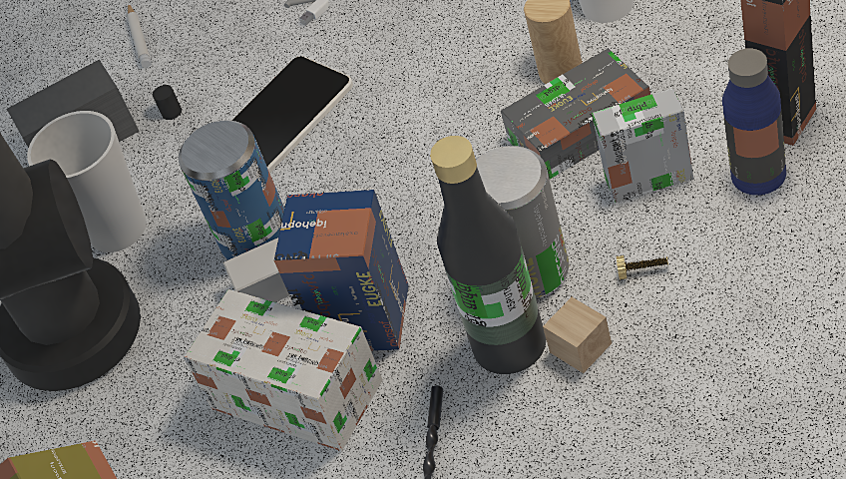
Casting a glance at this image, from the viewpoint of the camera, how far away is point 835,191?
139.2cm

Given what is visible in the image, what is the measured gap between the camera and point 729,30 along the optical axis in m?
1.535

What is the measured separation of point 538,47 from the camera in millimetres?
1505

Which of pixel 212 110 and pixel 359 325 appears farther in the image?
pixel 212 110

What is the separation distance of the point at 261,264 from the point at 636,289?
31.4 centimetres

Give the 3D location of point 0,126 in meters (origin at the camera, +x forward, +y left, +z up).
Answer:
(1.667, 0.414, 0.111)

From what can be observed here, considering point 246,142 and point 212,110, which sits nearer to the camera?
point 246,142

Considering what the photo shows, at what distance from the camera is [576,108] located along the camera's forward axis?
1.459 metres

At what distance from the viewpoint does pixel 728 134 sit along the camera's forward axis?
4.496 ft

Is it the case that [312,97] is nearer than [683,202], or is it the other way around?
[683,202]

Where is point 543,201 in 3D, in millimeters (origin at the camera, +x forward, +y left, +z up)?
(1313, -93, 30)

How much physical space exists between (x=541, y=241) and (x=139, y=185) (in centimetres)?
42.9

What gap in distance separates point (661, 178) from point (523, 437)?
26.5cm

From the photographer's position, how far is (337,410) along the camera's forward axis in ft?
4.302

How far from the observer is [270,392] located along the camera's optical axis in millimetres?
1308

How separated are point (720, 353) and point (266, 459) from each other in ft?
1.197

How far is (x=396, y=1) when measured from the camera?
165.8 centimetres

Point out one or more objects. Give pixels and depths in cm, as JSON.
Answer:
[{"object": "box", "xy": [343, 262], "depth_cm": 130.2}, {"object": "cylinder", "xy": [552, 37], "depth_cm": 148.8}]
